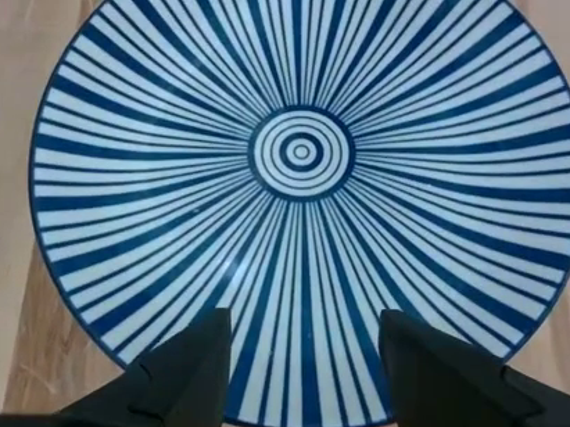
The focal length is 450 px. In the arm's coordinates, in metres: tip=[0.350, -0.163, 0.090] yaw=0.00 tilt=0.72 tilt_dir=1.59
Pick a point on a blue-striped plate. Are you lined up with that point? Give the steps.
Blue-striped plate: at (309, 153)
Spot straight below the gripper: (294, 361)
Offset right in the picture ≈ 0.008 m
Offset up in the picture ≈ 0.086 m
Picture right, in the arm's axes = (cos(yaw), sin(yaw)) = (cos(0.00), sin(0.00)) = (1.000, 0.000)
Picture up, in the arm's axes = (-sin(yaw), cos(yaw)) = (0.000, 1.000)
Move = offset right × picture right + offset up × picture up = 0.008 × (1.000, 0.000) + 0.086 × (0.000, 1.000) = (0.008, 0.086) m
Goal = tip + move = (0.350, -0.163) + (0.008, 0.086) = (0.358, -0.077) m
Distance to move = √(0.008² + 0.086²) = 0.086 m
Lined up (within 0.02 m)? 0.086 ≥ 0.02, so no
